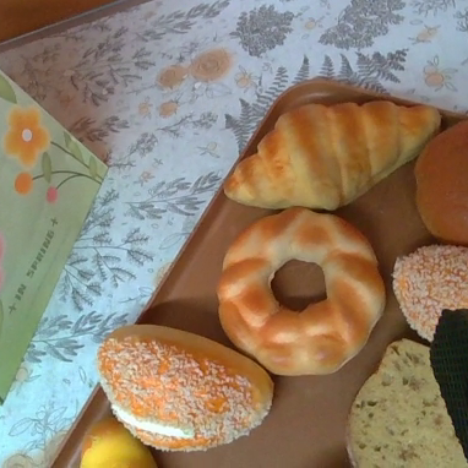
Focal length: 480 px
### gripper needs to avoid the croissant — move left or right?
left

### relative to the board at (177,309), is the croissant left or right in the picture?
right

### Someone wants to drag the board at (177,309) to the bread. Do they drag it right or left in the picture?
right

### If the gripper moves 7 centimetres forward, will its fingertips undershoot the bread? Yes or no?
yes

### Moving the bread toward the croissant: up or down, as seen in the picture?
up

